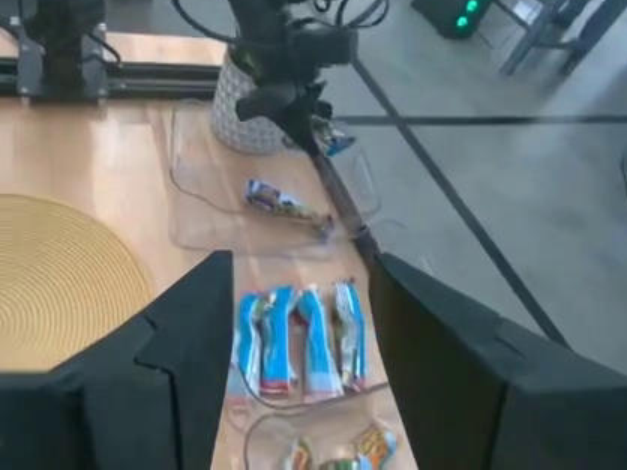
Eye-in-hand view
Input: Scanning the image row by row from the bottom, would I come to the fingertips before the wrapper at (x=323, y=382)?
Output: No.
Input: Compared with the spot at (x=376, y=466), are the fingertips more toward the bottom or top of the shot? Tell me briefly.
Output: The fingertips are nearer the top of the shot than the spot at (x=376, y=466).
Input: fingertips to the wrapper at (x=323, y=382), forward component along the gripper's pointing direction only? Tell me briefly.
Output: It's 31.5 centimeters.
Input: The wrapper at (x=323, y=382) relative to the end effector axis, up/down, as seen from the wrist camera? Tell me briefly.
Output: Move 30.5 centimeters down.
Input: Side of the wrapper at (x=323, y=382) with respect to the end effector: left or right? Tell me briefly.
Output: Looks like right.
